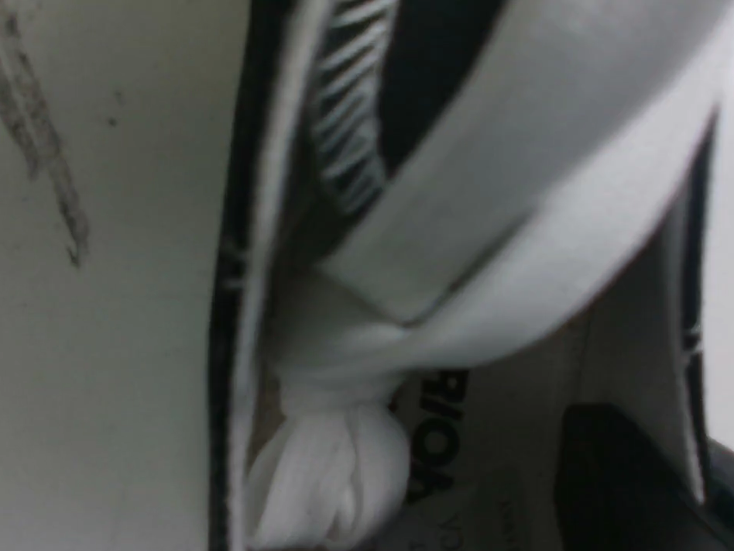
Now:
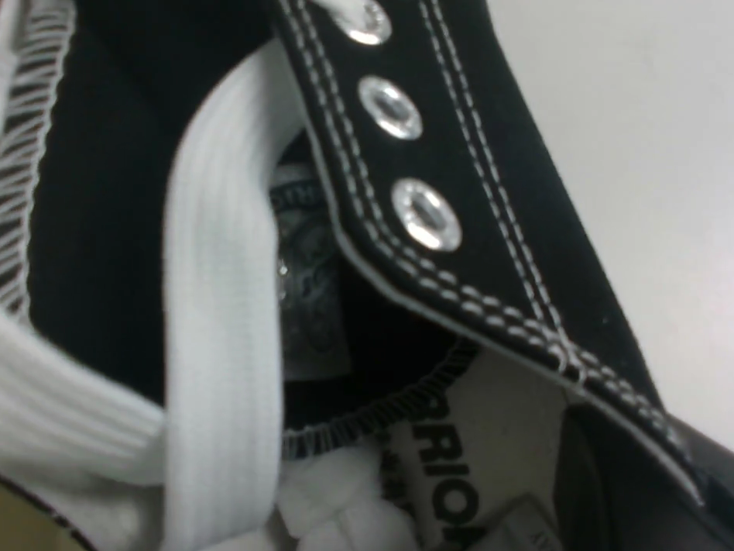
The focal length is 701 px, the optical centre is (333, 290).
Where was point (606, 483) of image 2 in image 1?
on the gripper
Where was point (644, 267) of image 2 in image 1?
out of view
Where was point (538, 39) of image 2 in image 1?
out of view
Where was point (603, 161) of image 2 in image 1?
out of view
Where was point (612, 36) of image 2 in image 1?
out of view
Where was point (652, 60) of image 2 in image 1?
out of view
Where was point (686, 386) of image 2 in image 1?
out of view
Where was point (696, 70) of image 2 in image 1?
out of view
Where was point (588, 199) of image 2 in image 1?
out of view
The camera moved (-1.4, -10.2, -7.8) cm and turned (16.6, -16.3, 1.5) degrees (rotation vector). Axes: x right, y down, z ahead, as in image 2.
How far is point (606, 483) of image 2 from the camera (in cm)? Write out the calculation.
In image 1: it moves with the camera, so can't triangulate
Depth ~ 8.8 cm
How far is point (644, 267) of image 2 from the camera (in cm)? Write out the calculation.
In image 1: out of view, so can't triangulate
Depth ~ 24.7 cm
